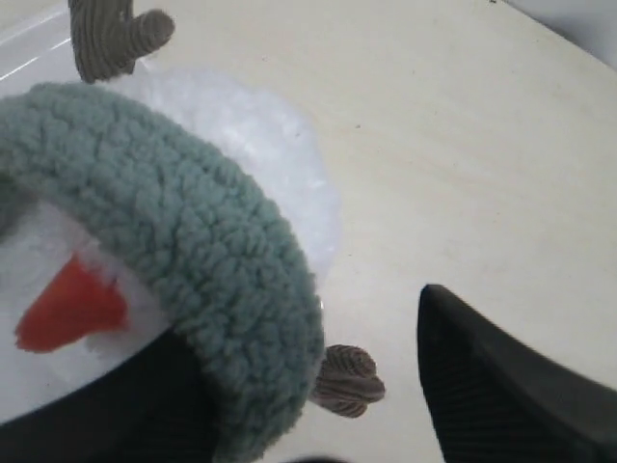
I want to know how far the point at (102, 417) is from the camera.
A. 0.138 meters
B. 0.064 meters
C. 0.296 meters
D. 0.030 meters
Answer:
B
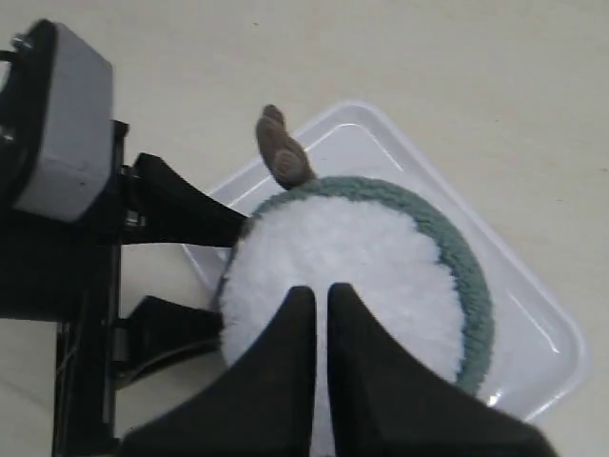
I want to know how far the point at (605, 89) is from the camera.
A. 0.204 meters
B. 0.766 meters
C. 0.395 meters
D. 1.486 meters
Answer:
C
